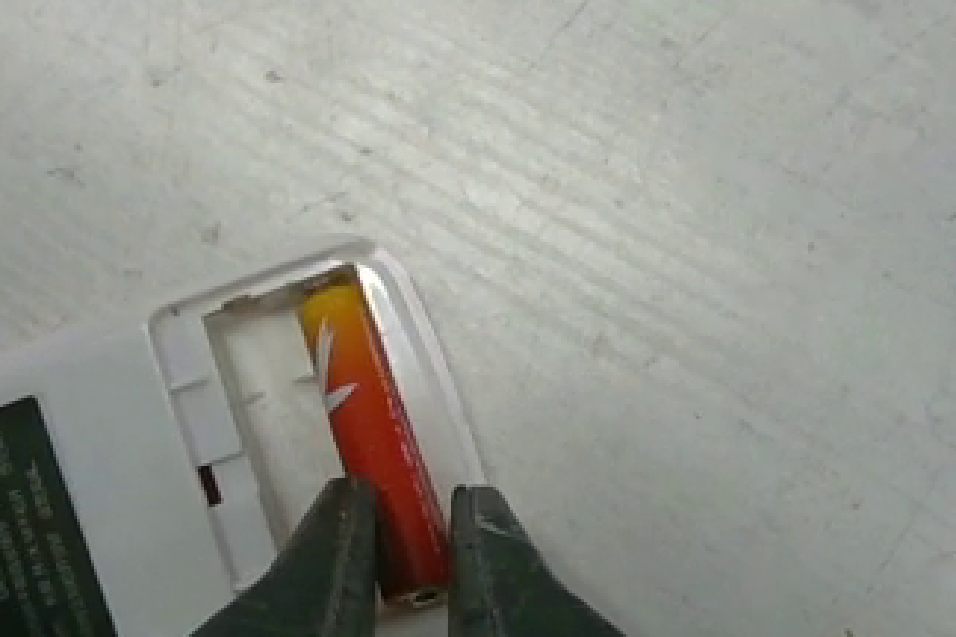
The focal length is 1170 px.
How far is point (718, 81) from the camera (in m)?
0.164
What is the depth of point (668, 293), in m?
0.164
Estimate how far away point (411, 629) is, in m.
0.165
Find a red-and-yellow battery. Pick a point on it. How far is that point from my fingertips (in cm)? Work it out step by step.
Where the fingertips would meet: pixel (416, 514), depth ~ 14.9 cm
Red-and-yellow battery: pixel (370, 423), depth ~ 15.5 cm
Ahead = object depth - fingertip depth = 15.5 - 14.9 = 0.6 cm
Right of the fingertips ~ -0.6 cm
Down from the fingertips ~ -1.1 cm
Total distance = sqrt(ahead**2 + right**2 + down**2) = sqrt(0.6**2 + (-0.6)**2 + (-1.1)**2) = 1.4 cm
